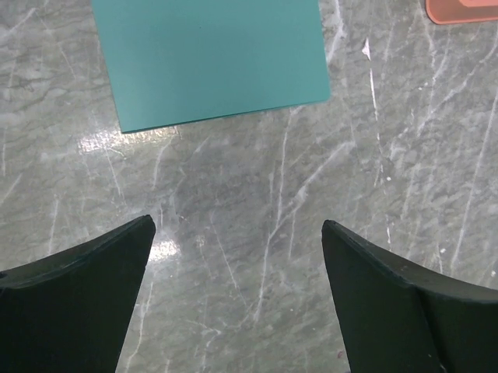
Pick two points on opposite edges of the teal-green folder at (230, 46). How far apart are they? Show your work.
True size ≈ 23.4 cm
Endpoints: (107, 66), (320, 32)
Apparent size = sqrt((320 - 107)^2 + (66 - 32)^2) = 216 px
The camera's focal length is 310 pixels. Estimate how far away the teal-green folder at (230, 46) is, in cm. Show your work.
Depth = focal length * true size / apparent size = 310 * 23.4 / 216 = 33.6 cm
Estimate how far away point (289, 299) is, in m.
0.380
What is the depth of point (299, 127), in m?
0.353
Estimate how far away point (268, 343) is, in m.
0.382
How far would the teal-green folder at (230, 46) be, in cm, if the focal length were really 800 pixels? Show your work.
Depth = focal length * true size / apparent size = 800 * 23.4 / 216 = 86.7 cm
